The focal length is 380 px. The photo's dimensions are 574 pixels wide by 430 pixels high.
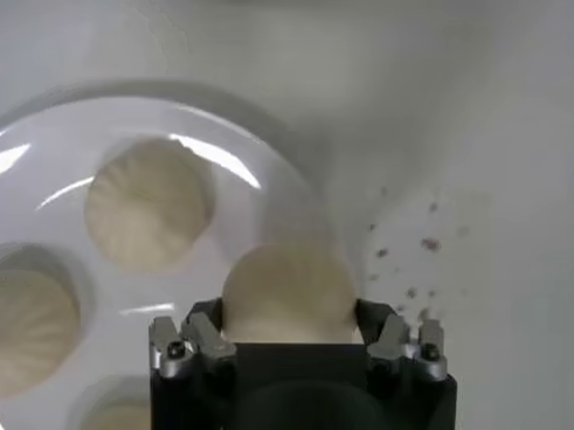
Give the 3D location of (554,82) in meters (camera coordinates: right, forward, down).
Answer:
(0.248, 0.363, -0.123)

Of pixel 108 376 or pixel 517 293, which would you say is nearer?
pixel 108 376

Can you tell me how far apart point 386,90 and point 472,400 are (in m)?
0.284

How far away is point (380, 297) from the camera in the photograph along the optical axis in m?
0.333

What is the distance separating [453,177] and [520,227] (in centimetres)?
8.0

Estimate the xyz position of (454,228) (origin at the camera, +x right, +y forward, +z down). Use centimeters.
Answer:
(14.8, 34.4, 1.2)

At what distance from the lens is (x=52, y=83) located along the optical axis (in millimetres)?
292

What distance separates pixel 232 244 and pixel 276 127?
0.339 ft

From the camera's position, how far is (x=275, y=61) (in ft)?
1.049

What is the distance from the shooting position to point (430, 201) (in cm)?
34.1

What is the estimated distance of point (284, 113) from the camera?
1.051 feet

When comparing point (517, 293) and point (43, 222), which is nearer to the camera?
point (43, 222)

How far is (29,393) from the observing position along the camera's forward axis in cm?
28.1

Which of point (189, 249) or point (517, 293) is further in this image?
point (517, 293)

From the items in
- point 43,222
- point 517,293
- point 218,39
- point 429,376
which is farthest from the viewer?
point 517,293

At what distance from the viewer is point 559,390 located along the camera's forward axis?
1.161ft

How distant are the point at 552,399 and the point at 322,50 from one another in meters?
0.373

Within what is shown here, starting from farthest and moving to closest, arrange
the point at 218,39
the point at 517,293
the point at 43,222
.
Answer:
the point at 517,293
the point at 218,39
the point at 43,222

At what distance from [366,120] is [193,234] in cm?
17.5

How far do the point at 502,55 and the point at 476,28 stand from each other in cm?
3.4

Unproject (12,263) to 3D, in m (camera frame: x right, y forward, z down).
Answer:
(-0.208, 0.279, 0.037)

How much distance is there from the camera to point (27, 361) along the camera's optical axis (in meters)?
0.260

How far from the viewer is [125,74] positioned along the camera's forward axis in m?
0.301
